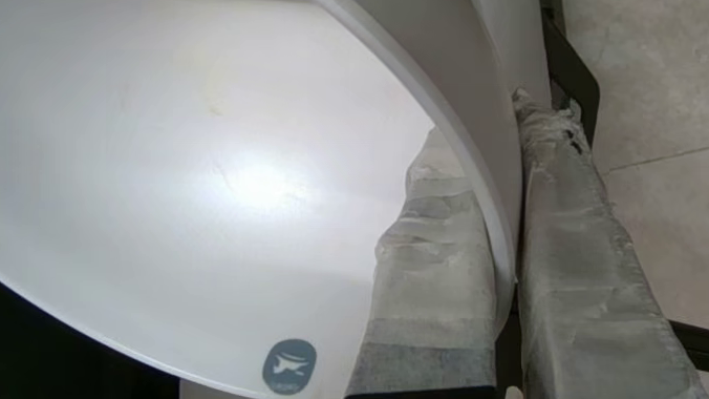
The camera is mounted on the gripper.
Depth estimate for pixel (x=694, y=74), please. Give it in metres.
0.858 m
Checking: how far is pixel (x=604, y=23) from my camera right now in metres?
0.873 m
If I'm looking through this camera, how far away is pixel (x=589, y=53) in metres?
0.897 m
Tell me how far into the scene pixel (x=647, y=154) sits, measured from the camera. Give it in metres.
0.939 m
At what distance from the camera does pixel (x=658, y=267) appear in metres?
1.020 m
